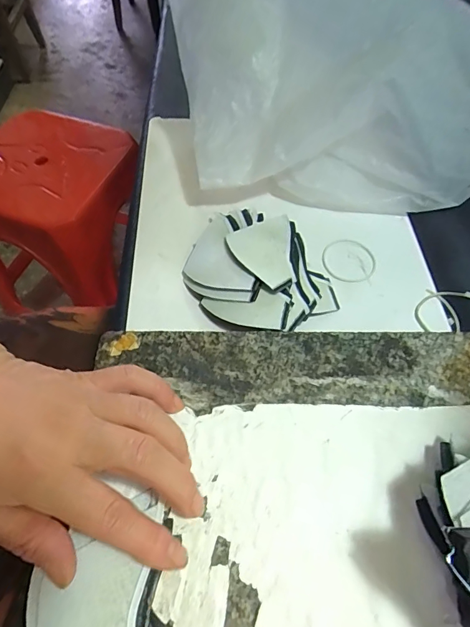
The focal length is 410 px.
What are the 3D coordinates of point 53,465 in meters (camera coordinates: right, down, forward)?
(-0.087, 0.073, 0.198)

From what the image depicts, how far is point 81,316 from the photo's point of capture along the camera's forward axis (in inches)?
18.94

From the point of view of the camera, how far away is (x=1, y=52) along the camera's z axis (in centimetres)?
174.5

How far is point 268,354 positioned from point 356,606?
0.148 meters

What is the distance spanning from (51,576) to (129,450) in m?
0.076

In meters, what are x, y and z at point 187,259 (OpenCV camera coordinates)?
(-0.041, -0.047, 0.359)

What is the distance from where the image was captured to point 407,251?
1.225 feet

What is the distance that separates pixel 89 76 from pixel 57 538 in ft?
7.071

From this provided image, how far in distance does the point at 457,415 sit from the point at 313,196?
0.229 meters

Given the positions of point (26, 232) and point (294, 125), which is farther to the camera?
point (26, 232)

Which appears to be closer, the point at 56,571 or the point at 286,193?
the point at 56,571

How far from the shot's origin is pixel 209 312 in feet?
1.079

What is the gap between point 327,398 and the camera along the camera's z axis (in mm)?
271

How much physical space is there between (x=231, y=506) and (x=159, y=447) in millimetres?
58

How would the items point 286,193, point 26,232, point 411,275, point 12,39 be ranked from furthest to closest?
1. point 12,39
2. point 26,232
3. point 286,193
4. point 411,275

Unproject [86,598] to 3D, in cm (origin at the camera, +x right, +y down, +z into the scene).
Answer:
(-7.4, 14.2, 20.6)

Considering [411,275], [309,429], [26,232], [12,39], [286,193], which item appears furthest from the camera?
[12,39]

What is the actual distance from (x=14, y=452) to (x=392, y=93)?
1.151ft

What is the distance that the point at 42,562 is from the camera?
0.205m

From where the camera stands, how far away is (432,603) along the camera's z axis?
8.37 inches

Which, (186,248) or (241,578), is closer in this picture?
(241,578)

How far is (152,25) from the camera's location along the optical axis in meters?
1.961

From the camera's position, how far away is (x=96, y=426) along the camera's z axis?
212 mm
